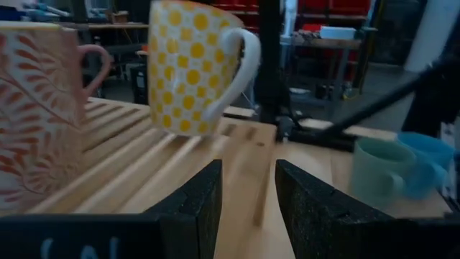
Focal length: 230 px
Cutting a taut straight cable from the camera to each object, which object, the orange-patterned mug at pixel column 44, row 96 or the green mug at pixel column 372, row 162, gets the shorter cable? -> the orange-patterned mug
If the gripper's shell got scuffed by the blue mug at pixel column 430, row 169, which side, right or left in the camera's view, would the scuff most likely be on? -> right
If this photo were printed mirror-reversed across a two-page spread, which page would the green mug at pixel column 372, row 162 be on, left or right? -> left
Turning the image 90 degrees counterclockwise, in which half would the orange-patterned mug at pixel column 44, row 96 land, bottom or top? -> bottom
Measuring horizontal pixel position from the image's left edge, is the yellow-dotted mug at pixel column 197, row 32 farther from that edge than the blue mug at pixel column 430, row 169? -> no
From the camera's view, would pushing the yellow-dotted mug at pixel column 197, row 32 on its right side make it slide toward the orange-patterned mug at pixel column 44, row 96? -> yes
